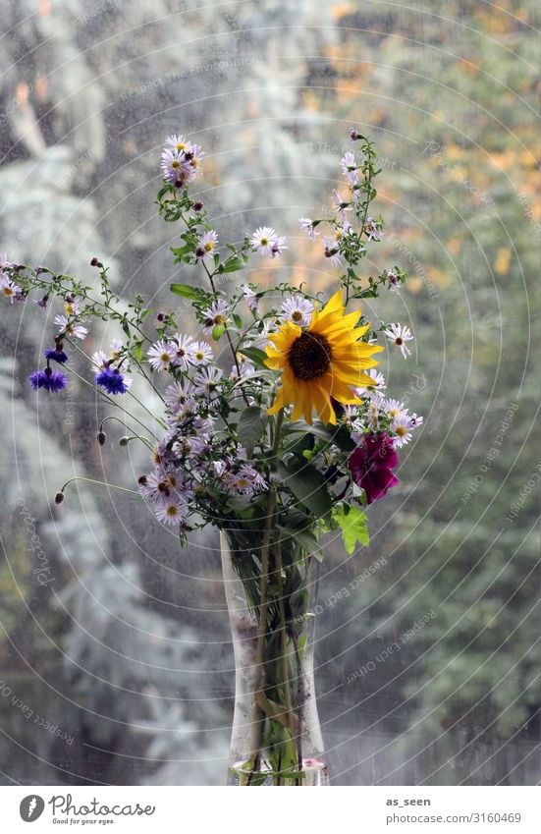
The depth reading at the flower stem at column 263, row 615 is 1.2 m.
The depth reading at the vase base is 1.3 m.
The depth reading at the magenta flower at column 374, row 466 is 1.2 m.
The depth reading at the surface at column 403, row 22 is 1.4 m.
